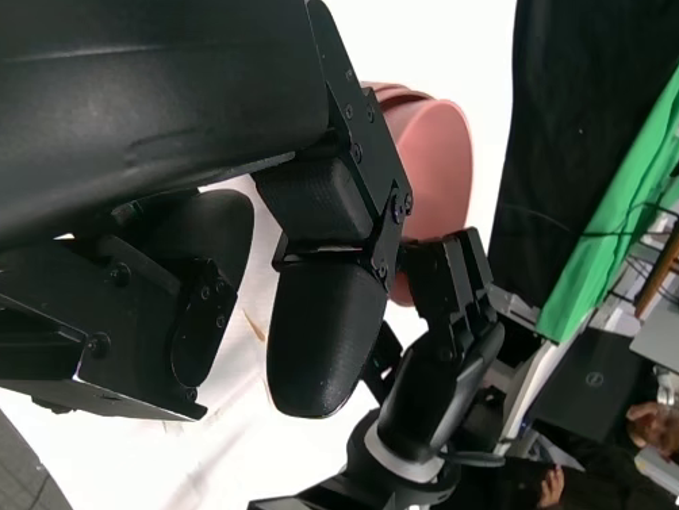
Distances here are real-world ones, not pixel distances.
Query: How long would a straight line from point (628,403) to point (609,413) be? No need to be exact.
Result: About 7 centimeters, straight-line.
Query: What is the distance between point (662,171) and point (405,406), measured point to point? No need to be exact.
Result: About 98 centimeters.
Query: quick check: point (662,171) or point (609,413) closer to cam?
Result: Point (662,171) is the nearer one.
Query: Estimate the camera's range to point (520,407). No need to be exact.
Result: 137 centimeters, roughly.
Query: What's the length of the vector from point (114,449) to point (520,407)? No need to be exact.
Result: Around 122 centimeters, point to point.
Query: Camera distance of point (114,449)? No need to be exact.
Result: Roughly 35 centimeters.
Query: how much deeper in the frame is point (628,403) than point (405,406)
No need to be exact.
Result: Just about 121 centimeters.
